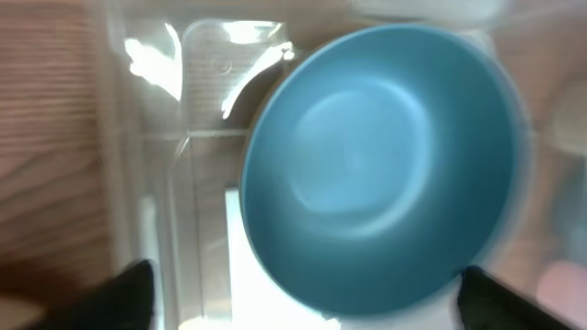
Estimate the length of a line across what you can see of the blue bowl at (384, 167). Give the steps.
Actual size ≈ 17.6 cm
Edge pixels: (298, 301), (465, 42)
Apparent size = sqrt((465 - 298)^2 + (301 - 42)^2) = 308 px
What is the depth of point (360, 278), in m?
0.237
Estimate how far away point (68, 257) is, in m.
0.241
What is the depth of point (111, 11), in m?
0.226
